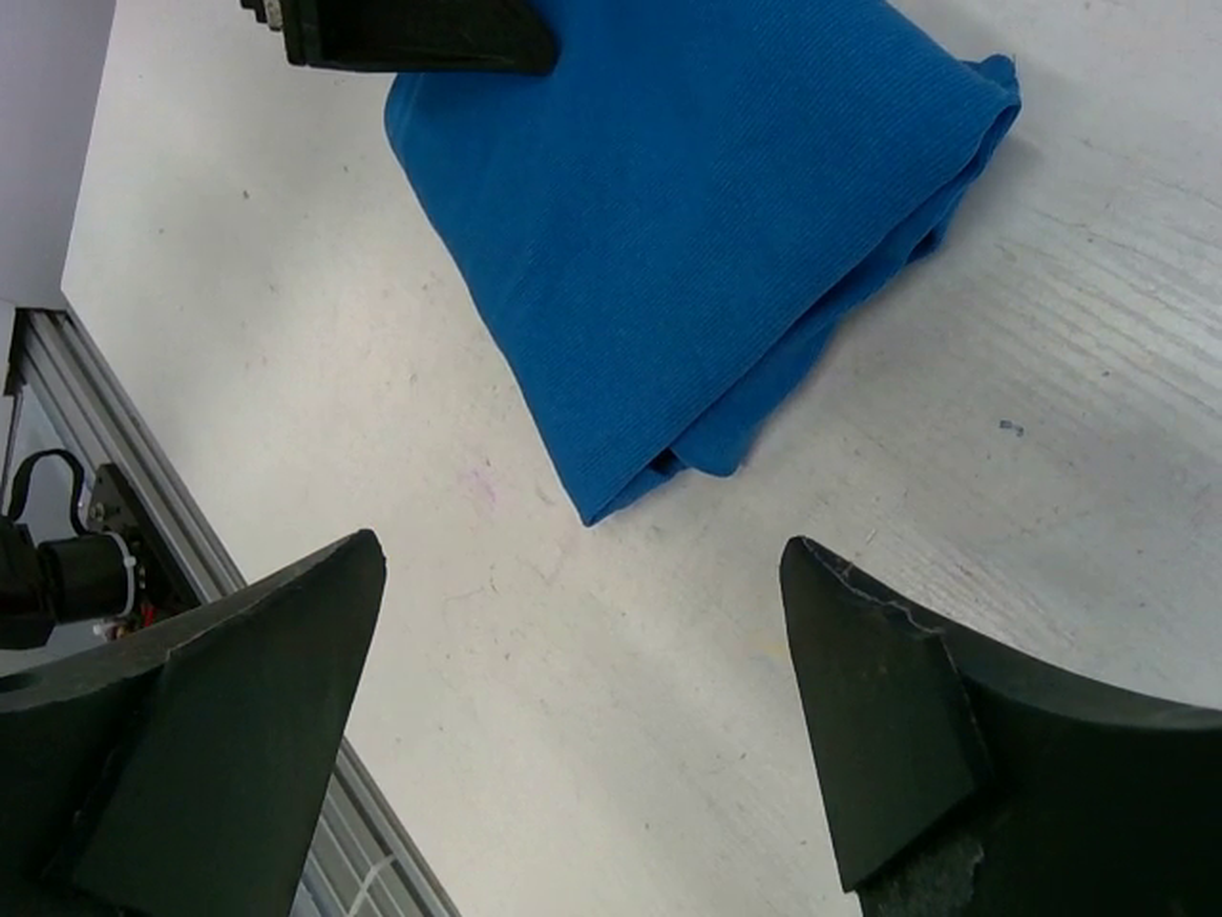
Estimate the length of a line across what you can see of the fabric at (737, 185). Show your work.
Real span ≈ 19.3 cm
Edge pixels: (481, 316), (990, 58)
Span in the image = √((990 - 481)² + (316 - 58)²) = 571 px
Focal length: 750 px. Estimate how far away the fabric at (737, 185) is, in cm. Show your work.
Depth = focal length · real span / span in the image = 750 · 19.3 / 571 = 25.4 cm
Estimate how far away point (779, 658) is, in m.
0.27
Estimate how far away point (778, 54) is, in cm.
21.1
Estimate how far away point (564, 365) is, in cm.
27.7
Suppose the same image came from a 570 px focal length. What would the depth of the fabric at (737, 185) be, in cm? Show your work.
Depth = focal length · real span / span in the image = 570 · 19.3 / 571 = 19.3 cm
